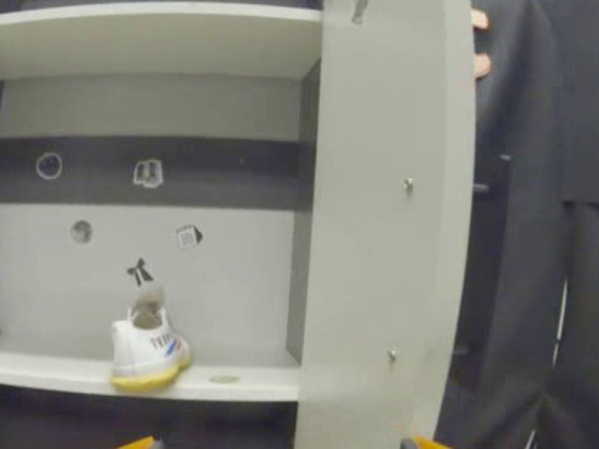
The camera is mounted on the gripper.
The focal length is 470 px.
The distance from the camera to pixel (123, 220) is 67.1cm.
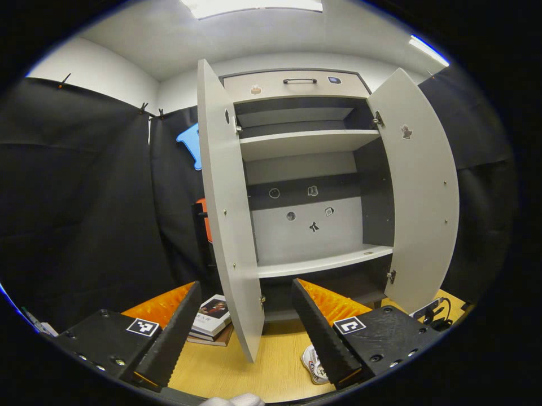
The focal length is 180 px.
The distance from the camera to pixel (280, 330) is 51.9cm.
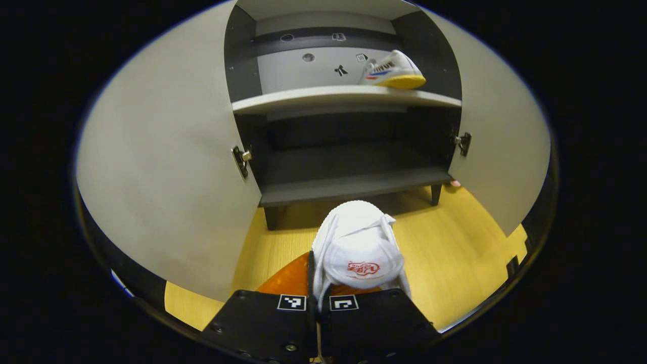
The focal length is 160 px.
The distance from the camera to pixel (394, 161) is 39.5cm.
